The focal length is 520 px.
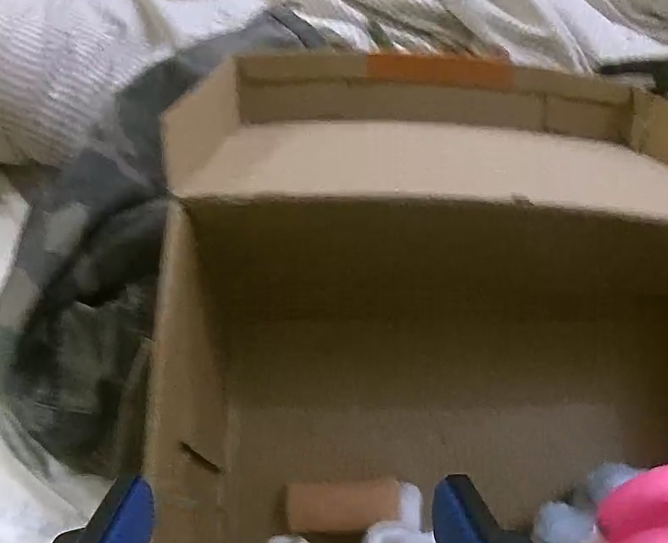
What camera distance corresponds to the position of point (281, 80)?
32.9cm

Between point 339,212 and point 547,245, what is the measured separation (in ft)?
0.292

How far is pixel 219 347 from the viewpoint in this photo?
0.786 feet

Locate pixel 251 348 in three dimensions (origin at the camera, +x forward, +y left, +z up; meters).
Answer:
(0.262, 0.042, -0.039)

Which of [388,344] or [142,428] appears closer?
[142,428]

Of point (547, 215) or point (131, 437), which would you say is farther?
point (131, 437)

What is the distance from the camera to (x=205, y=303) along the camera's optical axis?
212 millimetres

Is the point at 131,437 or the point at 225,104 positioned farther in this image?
the point at 225,104

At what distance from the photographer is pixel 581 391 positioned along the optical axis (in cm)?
25.5

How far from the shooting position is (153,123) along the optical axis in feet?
1.061

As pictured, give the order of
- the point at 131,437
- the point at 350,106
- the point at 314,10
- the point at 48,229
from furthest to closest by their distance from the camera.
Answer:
the point at 314,10 → the point at 350,106 → the point at 48,229 → the point at 131,437

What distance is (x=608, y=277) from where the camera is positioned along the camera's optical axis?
8.96 inches

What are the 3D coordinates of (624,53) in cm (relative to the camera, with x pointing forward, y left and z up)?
(43.0, -28.9, 22.4)

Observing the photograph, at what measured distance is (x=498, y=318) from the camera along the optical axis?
0.274 metres

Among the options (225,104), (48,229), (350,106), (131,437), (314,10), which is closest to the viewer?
(131,437)

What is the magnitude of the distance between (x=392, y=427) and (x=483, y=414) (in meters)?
0.048

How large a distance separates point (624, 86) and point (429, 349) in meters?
0.253

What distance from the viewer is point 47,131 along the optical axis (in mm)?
350

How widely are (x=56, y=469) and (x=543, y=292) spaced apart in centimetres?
27.0

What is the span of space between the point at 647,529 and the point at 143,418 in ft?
0.723

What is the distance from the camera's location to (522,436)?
24.3cm

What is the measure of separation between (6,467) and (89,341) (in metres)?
0.094

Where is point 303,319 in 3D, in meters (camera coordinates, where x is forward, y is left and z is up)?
(0.270, 0.016, -0.025)
